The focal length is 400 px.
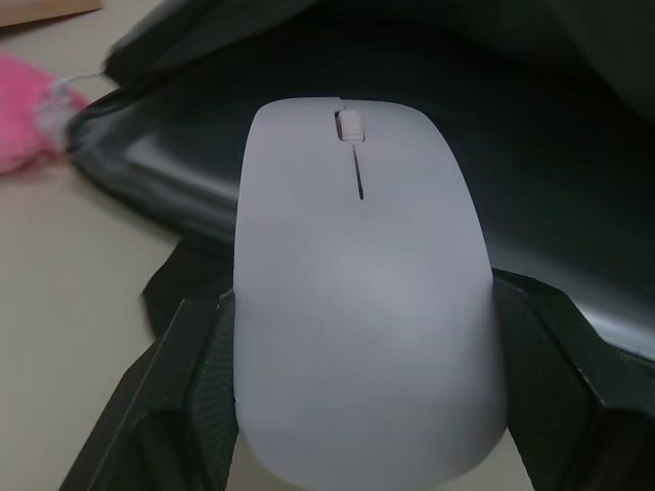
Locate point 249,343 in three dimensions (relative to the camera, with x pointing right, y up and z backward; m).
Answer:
(-0.015, -0.019, -0.078)

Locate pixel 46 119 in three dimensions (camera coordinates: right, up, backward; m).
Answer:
(-0.157, 0.070, -0.222)

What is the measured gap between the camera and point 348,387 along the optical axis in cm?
7.5

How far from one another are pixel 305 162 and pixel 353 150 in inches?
0.51

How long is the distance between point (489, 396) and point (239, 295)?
0.053 m

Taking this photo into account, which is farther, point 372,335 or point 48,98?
point 48,98

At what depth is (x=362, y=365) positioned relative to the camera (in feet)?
0.249

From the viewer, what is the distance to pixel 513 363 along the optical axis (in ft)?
0.251

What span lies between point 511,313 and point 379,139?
0.056 metres

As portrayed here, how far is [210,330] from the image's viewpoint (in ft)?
0.222

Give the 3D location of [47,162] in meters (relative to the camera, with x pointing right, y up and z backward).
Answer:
(-0.154, 0.045, -0.219)

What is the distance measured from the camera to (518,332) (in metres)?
0.075

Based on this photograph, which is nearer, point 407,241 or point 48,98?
point 407,241

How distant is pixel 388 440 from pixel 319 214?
4.8 centimetres

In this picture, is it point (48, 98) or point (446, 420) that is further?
point (48, 98)

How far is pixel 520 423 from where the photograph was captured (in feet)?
0.241

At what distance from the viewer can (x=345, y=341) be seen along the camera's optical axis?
7.7cm

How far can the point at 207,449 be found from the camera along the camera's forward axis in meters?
0.063

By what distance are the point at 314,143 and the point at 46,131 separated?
0.192 m

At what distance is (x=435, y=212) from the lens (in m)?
0.095
